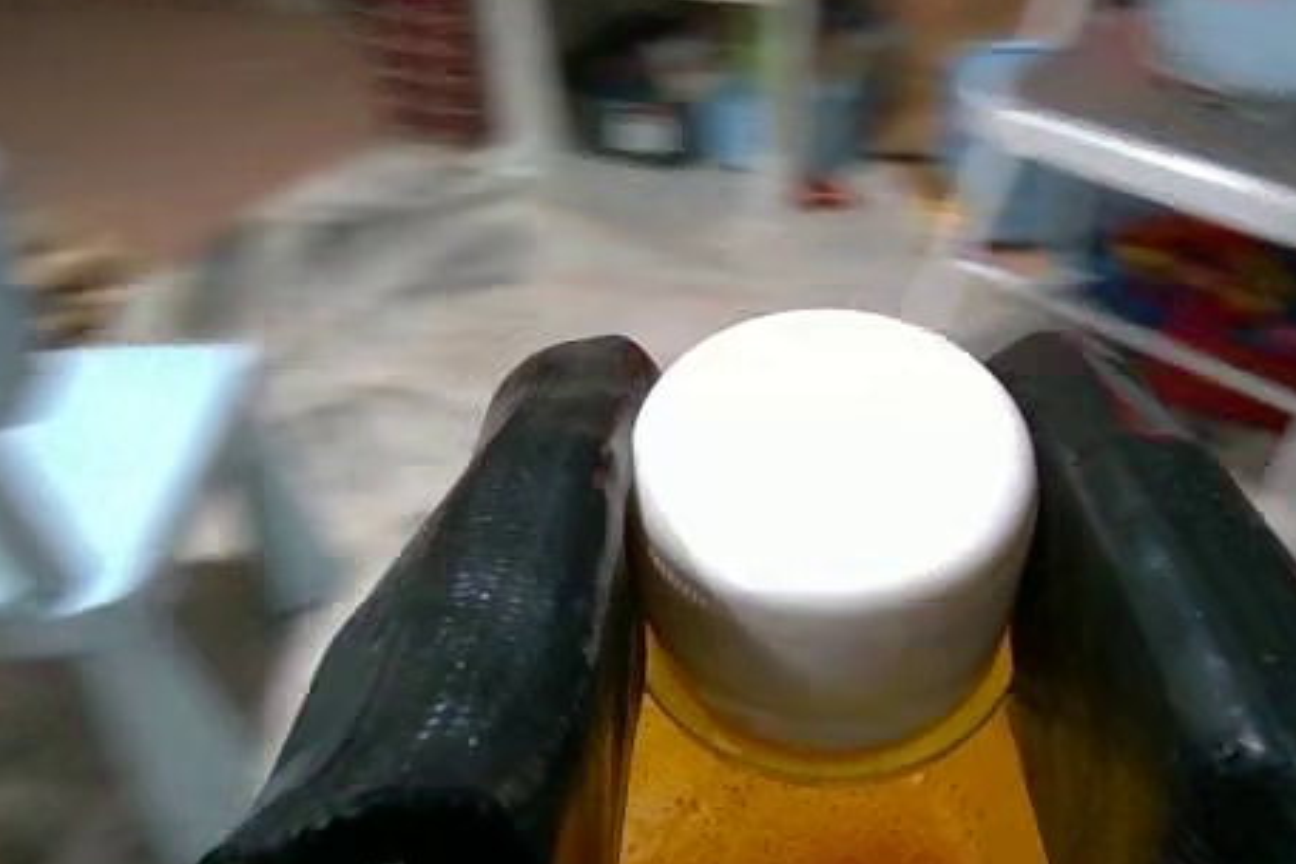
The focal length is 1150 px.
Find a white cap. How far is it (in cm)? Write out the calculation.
Position in the image: (837, 464)
Endpoints: (646, 530), (1024, 530)
Apparent size = 1024 - 646 = 378 px
Actual size ~ 2.3 cm
Depth = focal length * actual size / apparent size = 1150 * 2.3 / 378 = 7.0 cm
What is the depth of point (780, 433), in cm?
7.5
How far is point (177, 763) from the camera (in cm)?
83.8
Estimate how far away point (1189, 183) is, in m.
0.960
